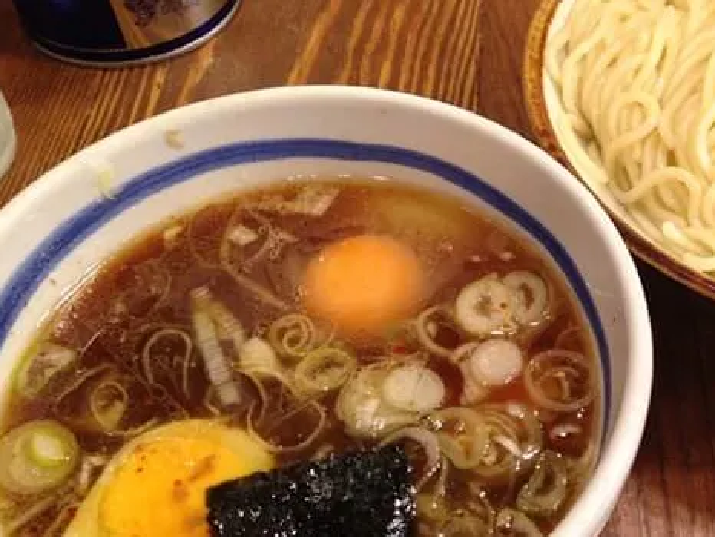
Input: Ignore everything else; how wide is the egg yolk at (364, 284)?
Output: 3.5 cm
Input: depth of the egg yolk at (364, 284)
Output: 47.6 cm
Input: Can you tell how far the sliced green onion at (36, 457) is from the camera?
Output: 43.4 cm
